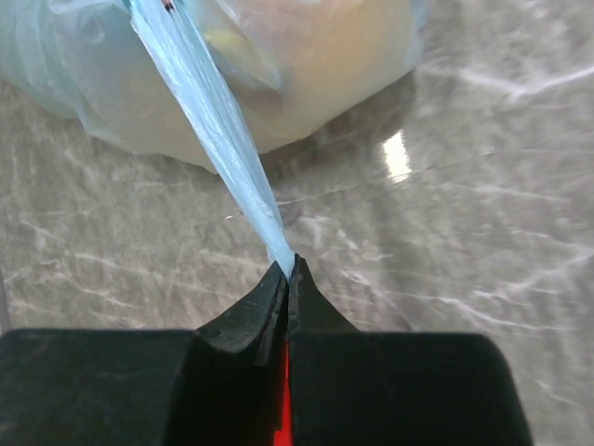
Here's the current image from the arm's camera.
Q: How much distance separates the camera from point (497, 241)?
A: About 23.9 cm
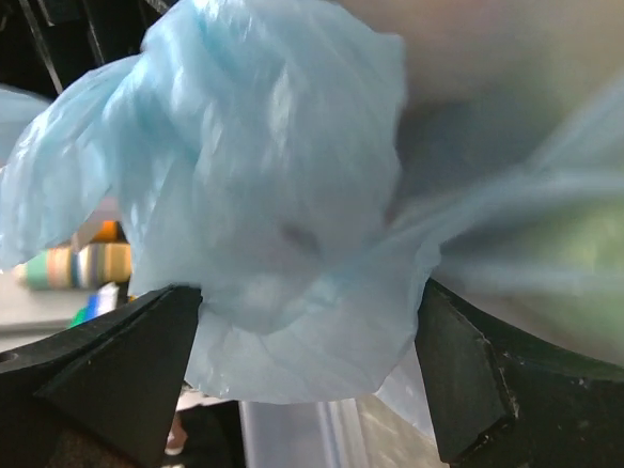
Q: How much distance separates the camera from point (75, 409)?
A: About 7.4 cm
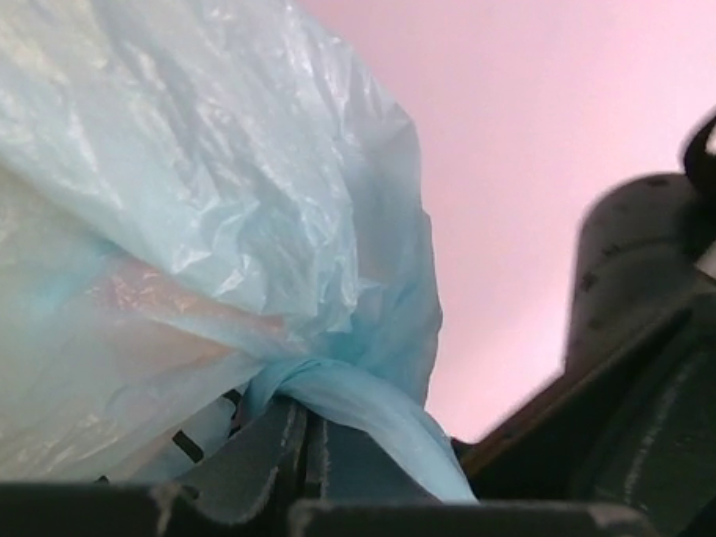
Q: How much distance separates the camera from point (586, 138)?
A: About 77.1 cm
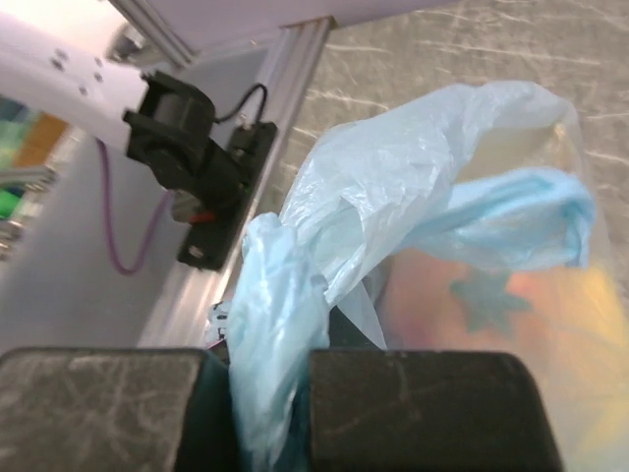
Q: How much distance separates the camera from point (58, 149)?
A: About 78.6 cm
